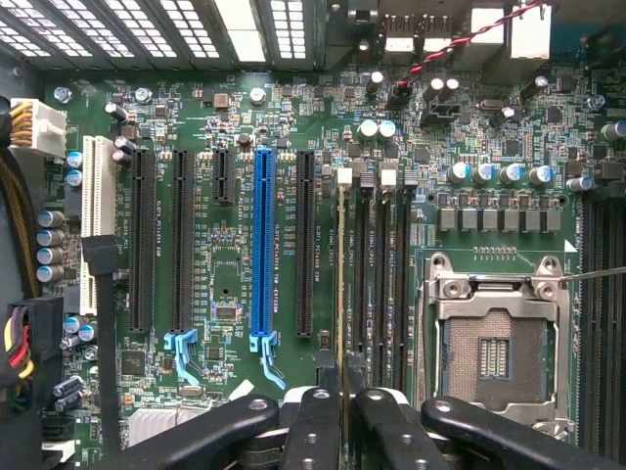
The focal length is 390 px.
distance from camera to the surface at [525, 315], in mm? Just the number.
187
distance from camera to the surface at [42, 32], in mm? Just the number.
163
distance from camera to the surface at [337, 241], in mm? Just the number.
192
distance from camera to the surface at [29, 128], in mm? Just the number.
172
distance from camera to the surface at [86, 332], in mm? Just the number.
189
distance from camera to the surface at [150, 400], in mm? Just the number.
196
